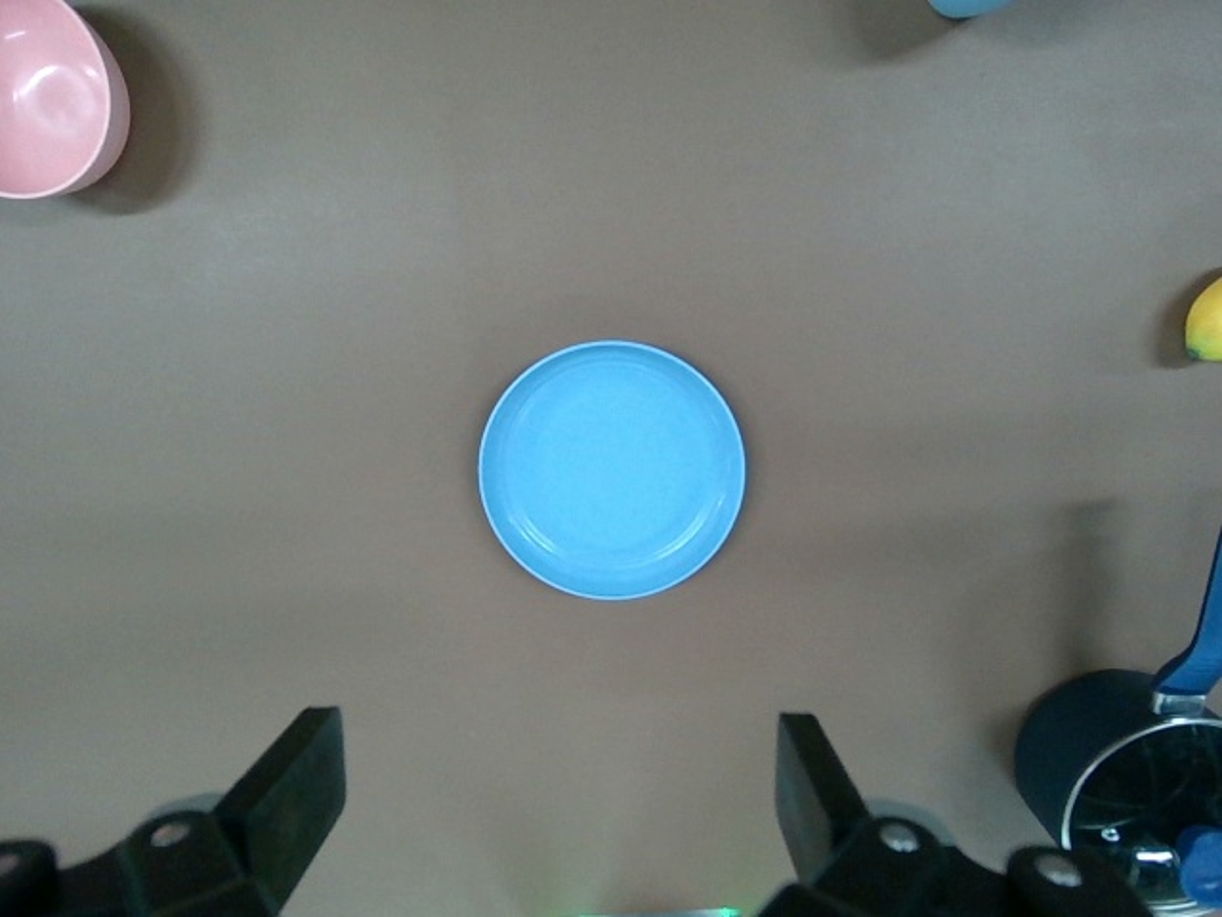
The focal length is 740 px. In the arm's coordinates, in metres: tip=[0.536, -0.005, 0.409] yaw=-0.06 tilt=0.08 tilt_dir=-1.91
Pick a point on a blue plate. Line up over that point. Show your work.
Blue plate: pixel (613, 463)
Spot straight below the gripper: (608, 436)
Offset right in the image ≈ 0.003 m
Offset up in the image ≈ -0.021 m
Image right, in the arm's axes = (cos(yaw), sin(yaw)) = (cos(-0.06), sin(-0.06)) = (0.998, -0.060)
Image up, in the arm's axes = (-sin(yaw), cos(yaw)) = (0.060, 0.998)
Move = offset right × image right + offset up × image up = 0.003 × (0.998, -0.060) + (-0.021) × (0.060, 0.998) = (0.002, -0.021) m
Goal = tip + move = (0.536, -0.005) + (0.002, -0.021) = (0.538, -0.026) m
Distance to move = √(0.002² + (-0.021)²) = 0.021 m
Lined up before moving (within 0.02 m)? 0.021 ≥ 0.02, so no
